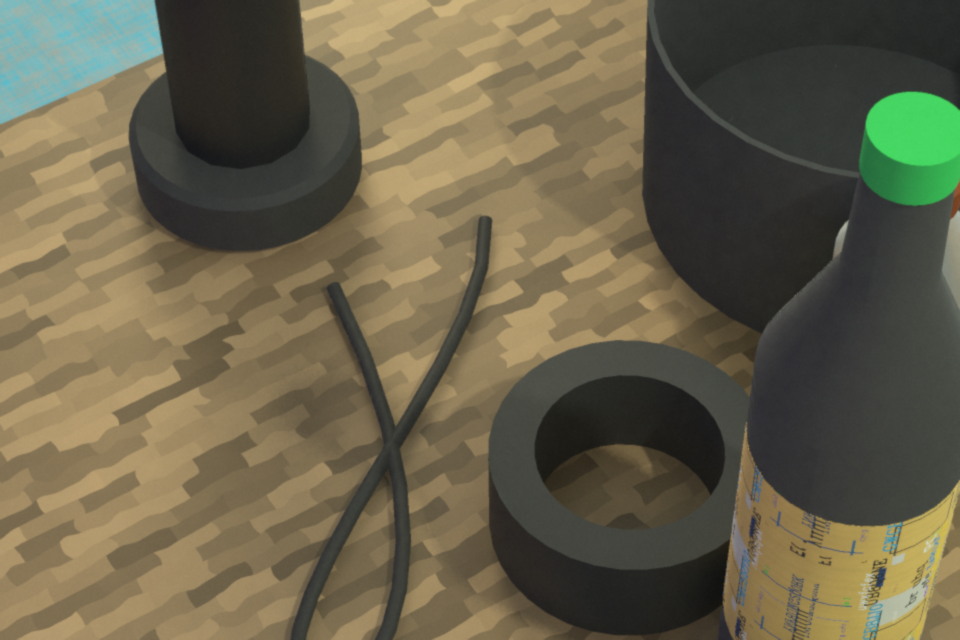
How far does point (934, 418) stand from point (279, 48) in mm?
373

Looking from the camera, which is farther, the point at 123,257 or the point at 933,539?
the point at 123,257

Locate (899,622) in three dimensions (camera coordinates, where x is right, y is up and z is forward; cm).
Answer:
(15.0, -10.8, 81.5)

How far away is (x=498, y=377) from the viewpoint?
3.247 feet

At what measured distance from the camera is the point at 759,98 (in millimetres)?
1090

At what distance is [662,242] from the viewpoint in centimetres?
102.8

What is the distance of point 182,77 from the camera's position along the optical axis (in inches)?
38.94

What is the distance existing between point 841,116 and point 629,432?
8.60 inches

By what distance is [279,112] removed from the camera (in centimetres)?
100.6

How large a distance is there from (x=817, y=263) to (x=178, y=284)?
0.287 m

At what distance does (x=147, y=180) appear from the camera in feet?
3.363

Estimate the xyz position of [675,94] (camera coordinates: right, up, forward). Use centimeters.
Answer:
(8.1, 9.4, 94.7)

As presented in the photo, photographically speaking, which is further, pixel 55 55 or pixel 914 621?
pixel 55 55

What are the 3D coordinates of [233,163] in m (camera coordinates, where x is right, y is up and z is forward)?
(-0.111, 0.070, 1.020)

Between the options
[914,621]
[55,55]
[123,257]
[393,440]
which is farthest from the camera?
[55,55]

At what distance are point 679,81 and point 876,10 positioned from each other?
19.3 cm

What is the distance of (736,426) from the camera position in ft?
2.991

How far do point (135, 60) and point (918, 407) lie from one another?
1.713m

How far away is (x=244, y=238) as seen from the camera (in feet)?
3.365

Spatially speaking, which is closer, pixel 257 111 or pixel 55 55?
pixel 257 111

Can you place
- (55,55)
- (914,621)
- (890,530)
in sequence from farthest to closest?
(55,55)
(914,621)
(890,530)

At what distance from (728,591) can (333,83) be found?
336 mm

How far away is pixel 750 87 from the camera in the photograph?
1.095 meters
